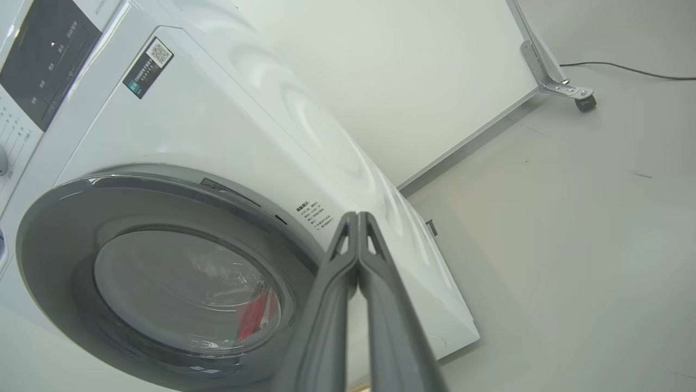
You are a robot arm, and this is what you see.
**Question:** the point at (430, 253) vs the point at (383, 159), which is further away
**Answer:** The point at (383, 159), it's more distant.

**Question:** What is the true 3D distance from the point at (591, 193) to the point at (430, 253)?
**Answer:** About 35.5 cm apart.

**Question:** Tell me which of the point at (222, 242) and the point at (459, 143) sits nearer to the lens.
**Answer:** The nearer one is the point at (222, 242).

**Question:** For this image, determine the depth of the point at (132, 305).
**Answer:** Approximately 43.6 cm.

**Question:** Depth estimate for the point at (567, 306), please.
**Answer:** 43.7 cm from the camera.

